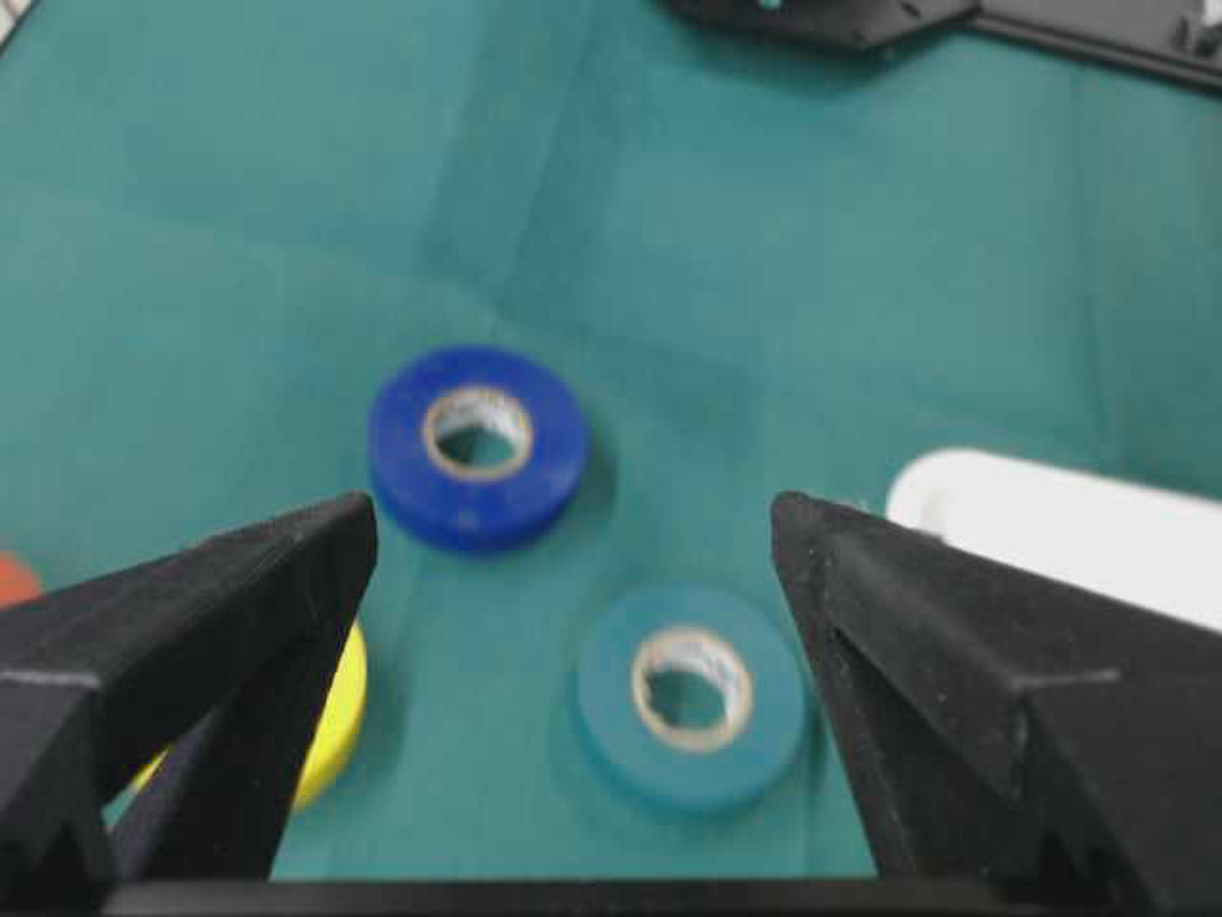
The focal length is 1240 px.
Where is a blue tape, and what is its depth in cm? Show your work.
Location: (464, 514)
Opposite edges: (369, 449), (587, 449)
Size in pixels = 587 - 369 = 218 px
Actual size: about 7.2 cm
Depth = focal length * actual size / size in pixels = 1240 * 7.2 / 218 = 41.0 cm
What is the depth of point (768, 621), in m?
0.409
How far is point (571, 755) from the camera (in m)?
0.374
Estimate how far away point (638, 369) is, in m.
0.457
